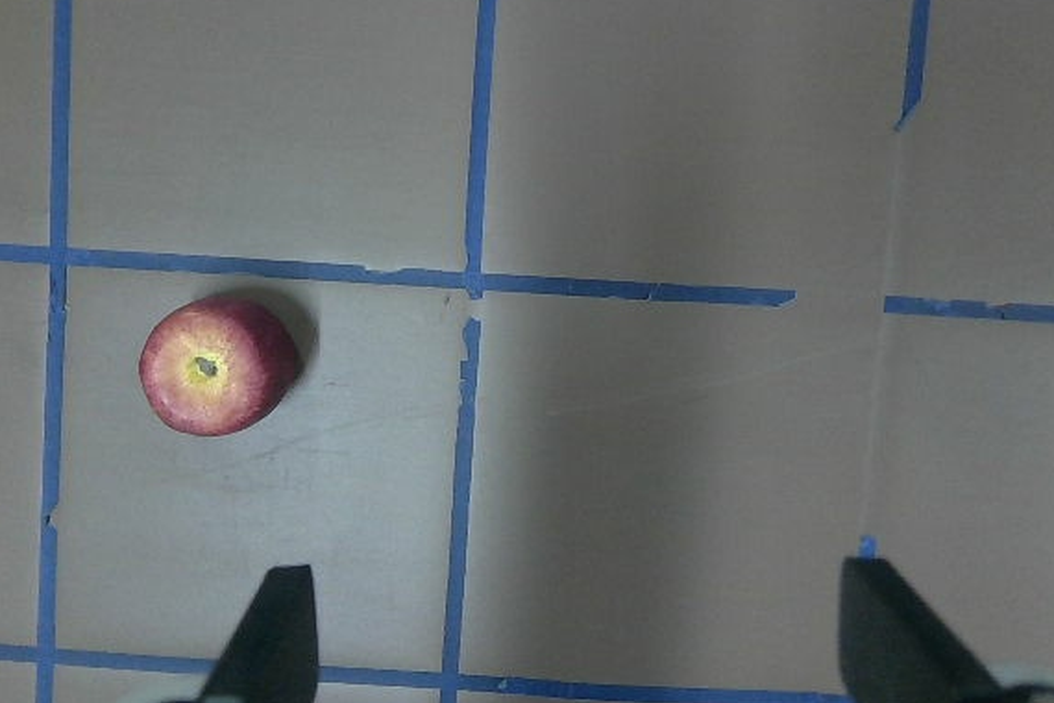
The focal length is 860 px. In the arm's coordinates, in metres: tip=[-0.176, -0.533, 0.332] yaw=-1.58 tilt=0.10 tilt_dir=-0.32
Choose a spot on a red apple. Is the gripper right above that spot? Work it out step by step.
Red apple: at (219, 361)
Going straight down, the gripper lands at: (515, 361)
Error right in the picture ≈ -0.153 m
Error up in the picture ≈ 0.010 m
Picture right, in the arm's axes = (cos(yaw), sin(yaw)) = (cos(-1.58), sin(-1.58)) = (-0.009, -1.000)
Picture up, in the arm's axes = (-sin(yaw), cos(yaw)) = (1.000, -0.009)
Move = error right × picture right + error up × picture up = -0.153 × (-0.009, -1.000) + 0.010 × (1.000, -0.009) = (0.011, 0.153) m
New position = tip + move = (-0.176, -0.533) + (0.011, 0.153) = (-0.165, -0.380) m
Length of the move = √(0.011² + 0.153²) = 0.153 m
Lined up (within 0.02 m)? 0.153 ≥ 0.02, so no
